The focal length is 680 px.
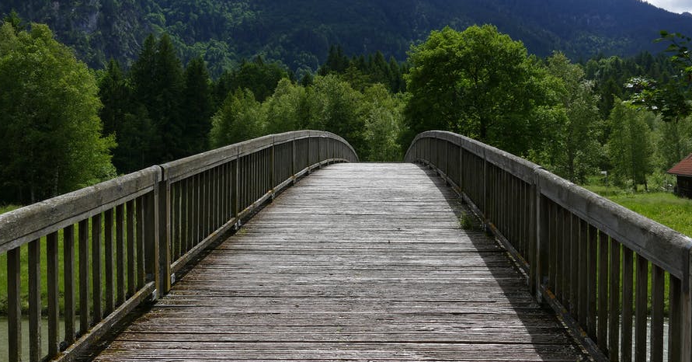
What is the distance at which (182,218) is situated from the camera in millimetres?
6053

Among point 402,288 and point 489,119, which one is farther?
point 489,119

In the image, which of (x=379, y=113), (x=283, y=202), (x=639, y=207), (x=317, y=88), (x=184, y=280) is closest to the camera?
(x=184, y=280)

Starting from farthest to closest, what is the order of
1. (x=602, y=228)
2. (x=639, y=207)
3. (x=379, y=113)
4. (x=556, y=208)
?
(x=379, y=113), (x=639, y=207), (x=556, y=208), (x=602, y=228)

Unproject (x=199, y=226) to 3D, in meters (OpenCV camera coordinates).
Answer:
(-1.38, 0.43, 6.46)

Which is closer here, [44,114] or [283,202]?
[283,202]

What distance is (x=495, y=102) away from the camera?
40.3 metres

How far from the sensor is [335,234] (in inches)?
304

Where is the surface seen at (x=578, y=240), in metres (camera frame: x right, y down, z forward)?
(1.43, 0.37, 4.11)

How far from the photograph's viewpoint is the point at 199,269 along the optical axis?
606 cm

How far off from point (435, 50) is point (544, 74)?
903 cm

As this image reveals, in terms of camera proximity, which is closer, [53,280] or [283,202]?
[53,280]

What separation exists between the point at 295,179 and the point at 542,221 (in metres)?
8.67

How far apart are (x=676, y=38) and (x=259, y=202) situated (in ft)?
19.0

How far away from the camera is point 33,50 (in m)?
45.3

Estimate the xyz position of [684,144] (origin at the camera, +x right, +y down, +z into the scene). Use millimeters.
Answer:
(35030, -3832, 68630)

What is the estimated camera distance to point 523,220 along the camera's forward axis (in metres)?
5.63

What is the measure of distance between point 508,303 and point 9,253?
10.7 feet

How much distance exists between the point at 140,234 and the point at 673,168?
185 ft

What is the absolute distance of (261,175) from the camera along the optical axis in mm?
9734

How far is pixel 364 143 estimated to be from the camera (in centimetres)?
6557

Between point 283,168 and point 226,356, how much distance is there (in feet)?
26.8

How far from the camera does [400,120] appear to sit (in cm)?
6257
